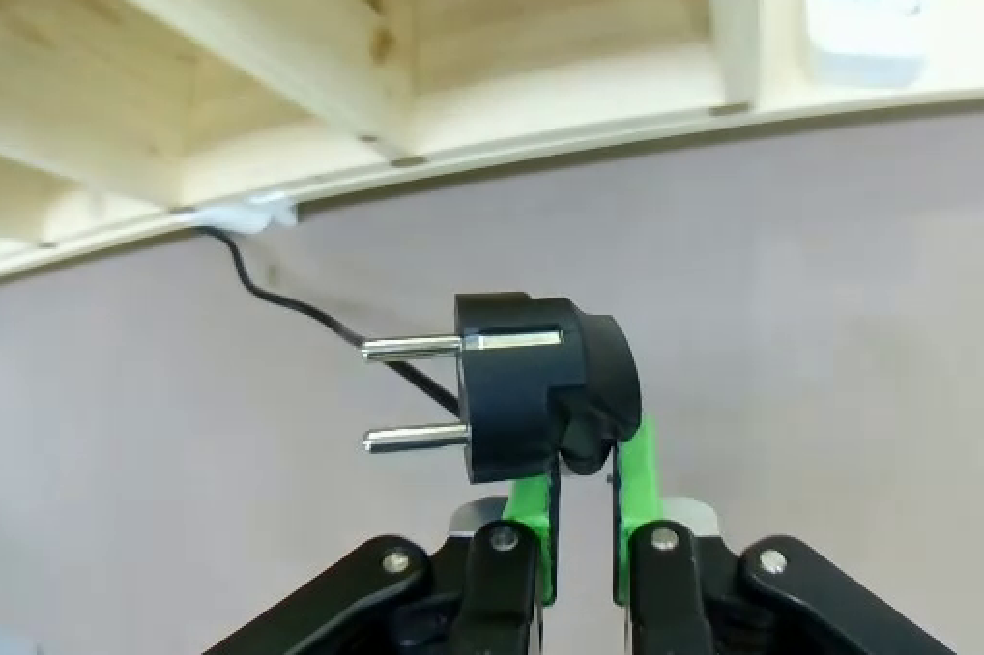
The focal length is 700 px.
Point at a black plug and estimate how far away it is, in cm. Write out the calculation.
Location: (548, 370)
Edge pixels: (499, 294), (503, 479)
Apparent span = √((503 - 499)² + (479 - 294)²) = 185 px
Physical span ≈ 3.3 cm
Distance = focal length × physical span / apparent span = 700 × 3.3 / 185 = 12.5 cm
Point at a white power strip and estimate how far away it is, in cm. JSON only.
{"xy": [867, 10], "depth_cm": 32.7}
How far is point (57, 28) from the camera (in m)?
0.336
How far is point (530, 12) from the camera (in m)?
0.400
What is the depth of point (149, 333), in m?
0.528
